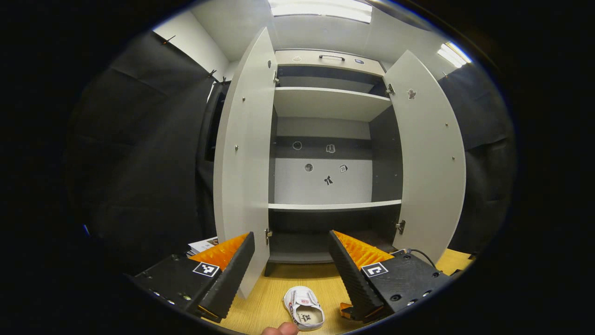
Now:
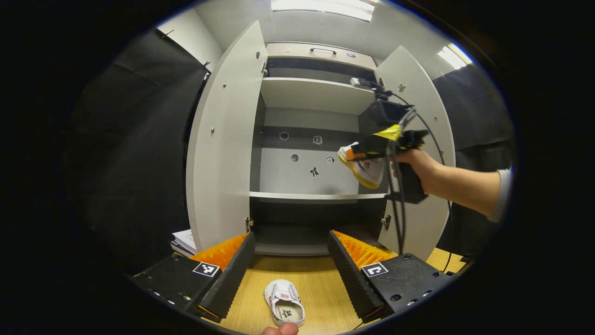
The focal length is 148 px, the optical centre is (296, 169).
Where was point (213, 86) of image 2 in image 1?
[234, 100]
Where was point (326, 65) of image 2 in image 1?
[335, 73]
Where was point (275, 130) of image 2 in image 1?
[288, 140]
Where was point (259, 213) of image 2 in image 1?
[275, 224]
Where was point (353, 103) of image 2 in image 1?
[364, 110]
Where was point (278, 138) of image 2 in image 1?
[291, 148]
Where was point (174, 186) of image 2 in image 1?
[186, 196]
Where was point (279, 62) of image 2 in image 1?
[288, 70]
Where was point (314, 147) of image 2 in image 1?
[328, 156]
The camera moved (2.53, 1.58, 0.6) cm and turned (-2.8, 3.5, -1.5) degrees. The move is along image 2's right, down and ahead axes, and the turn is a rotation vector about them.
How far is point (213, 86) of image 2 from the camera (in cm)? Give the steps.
Same point in image 1: (234, 100)
Lens distortion: too large to triangulate
Depth by eye ≈ 16.2 cm
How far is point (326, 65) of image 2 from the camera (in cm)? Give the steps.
Same point in image 1: (335, 73)
Lens distortion: too large to triangulate
Depth by eye ≈ 50.6 cm
